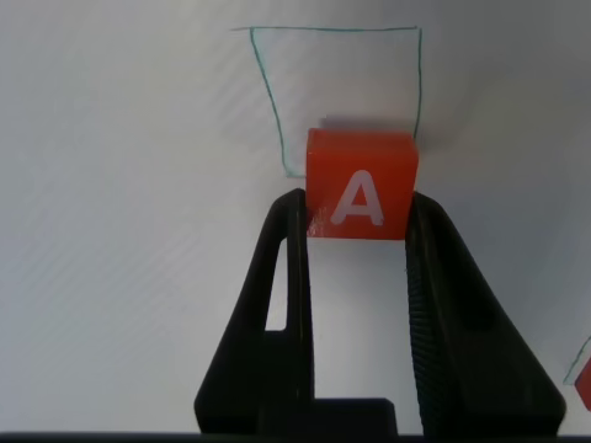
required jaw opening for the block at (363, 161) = 0.030 m
